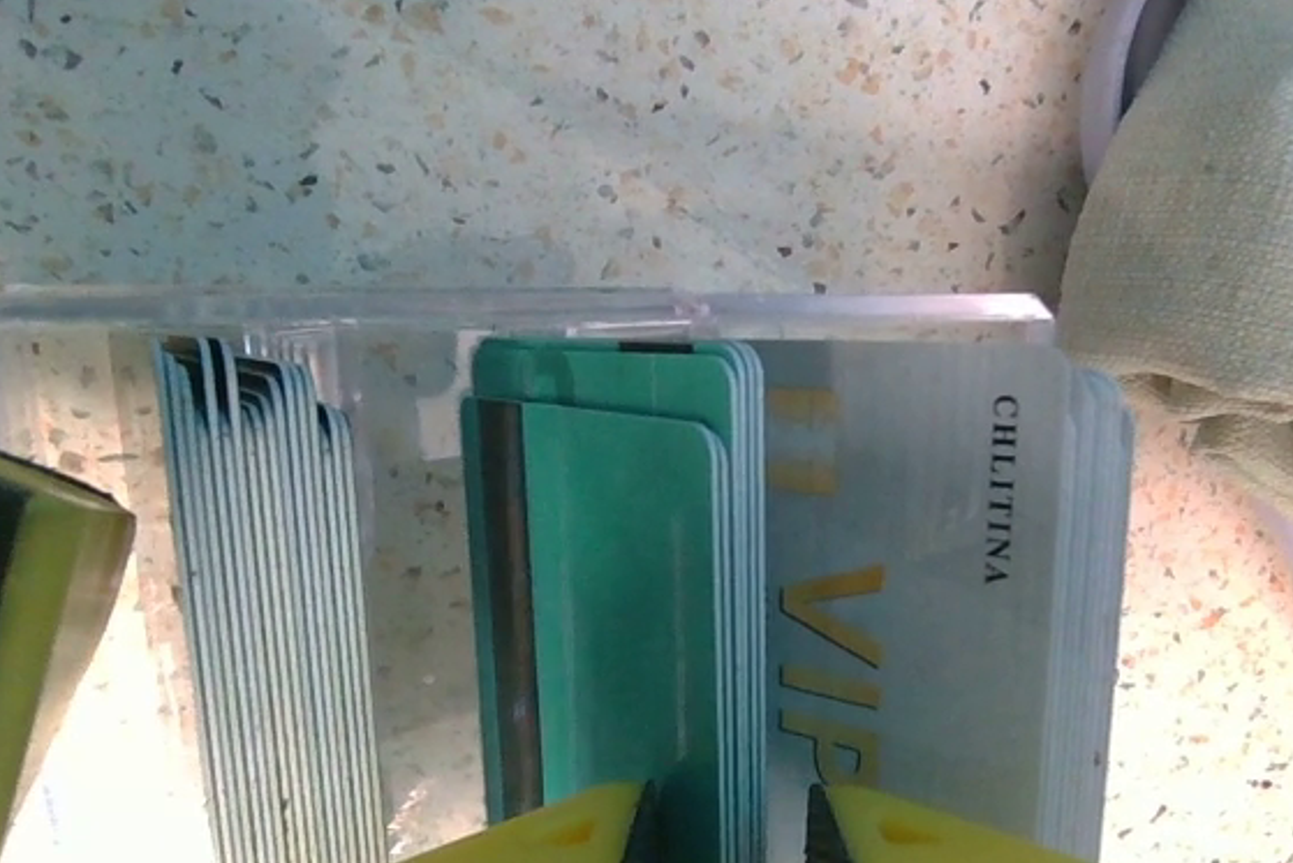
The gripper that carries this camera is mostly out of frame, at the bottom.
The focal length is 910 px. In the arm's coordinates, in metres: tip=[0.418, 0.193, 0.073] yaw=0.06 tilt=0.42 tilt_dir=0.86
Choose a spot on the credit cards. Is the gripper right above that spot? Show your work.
Credit cards: pixel (604, 577)
Where the gripper would land: (736, 829)
Error right in the picture ≈ -0.011 m
Error up in the picture ≈ 0.026 m
Picture right, in the arm's axes = (cos(yaw), sin(yaw)) = (cos(0.06), sin(0.06)) = (0.998, 0.060)
Picture up, in the arm's axes = (-sin(yaw), cos(yaw)) = (-0.060, 0.998)
Move = error right * picture right + error up * picture up = -0.011 * (0.998, 0.060) + 0.026 * (-0.060, 0.998) = (-0.013, 0.025) m
Target = tip + move = (0.418, 0.193) + (-0.013, 0.025) = (0.405, 0.218) m
Distance to move = sqrt((-0.013)^2 + 0.025^2) = 0.028 m
Lined up (within 0.02 m)? 0.028 >= 0.02, so no
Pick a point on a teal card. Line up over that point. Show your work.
Teal card: pixel (676, 716)
Where the gripper would land: (736, 829)
Error right in the picture ≈ -0.006 m
Error up in the picture ≈ 0.013 m
Picture right, in the arm's axes = (cos(yaw), sin(yaw)) = (cos(0.06), sin(0.06)) = (0.998, 0.060)
Picture up, in the arm's axes = (-sin(yaw), cos(yaw)) = (-0.060, 0.998)
Move = error right * picture right + error up * picture up = -0.006 * (0.998, 0.060) + 0.013 * (-0.060, 0.998) = (-0.007, 0.013) m
Target = tip + move = (0.418, 0.193) + (-0.007, 0.013) = (0.411, 0.206) m
Distance to move = sqrt((-0.007)^2 + 0.013^2) = 0.015 m
Lined up to begin with (within 0.02 m)? 0.015 < 0.02, so yes
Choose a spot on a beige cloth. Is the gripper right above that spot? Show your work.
Beige cloth: pixel (1277, 230)
Where the gripper would land: (736, 829)
Error right in the picture ≈ 0.077 m
Error up in the picture ≈ 0.063 m
Picture right, in the arm's axes = (cos(yaw), sin(yaw)) = (cos(0.06), sin(0.06)) = (0.998, 0.060)
Picture up, in the arm's axes = (-sin(yaw), cos(yaw)) = (-0.060, 0.998)
Move = error right * picture right + error up * picture up = 0.077 * (0.998, 0.060) + 0.063 * (-0.060, 0.998) = (0.073, 0.067) m
Target = tip + move = (0.418, 0.193) + (0.073, 0.067) = (0.491, 0.260) m
Distance to move = sqrt(0.073^2 + 0.067^2) = 0.099 m
Lined up (within 0.02 m)? 0.099 >= 0.02, so no
